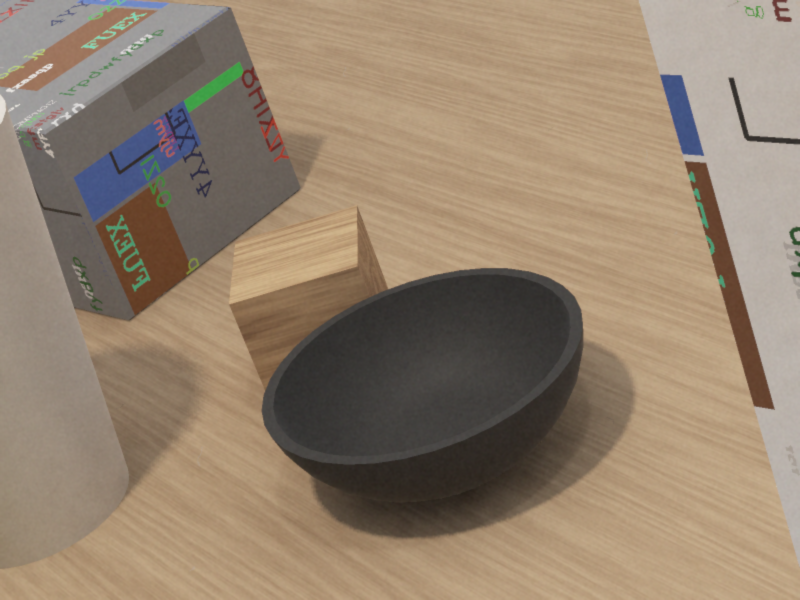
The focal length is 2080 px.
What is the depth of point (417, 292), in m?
0.533
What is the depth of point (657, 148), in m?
0.615
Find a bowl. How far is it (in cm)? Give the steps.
Pixel: (429, 384)
Endpoints: (277, 444), (582, 333)
Size in pixels = √((582 - 277)² + (444 - 333)²) = 325 px
Actual size ≈ 7.6 cm
Depth = focal length × actual size / size in pixels = 2080 × 7.6 / 325 = 48.6 cm
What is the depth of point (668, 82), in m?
0.241
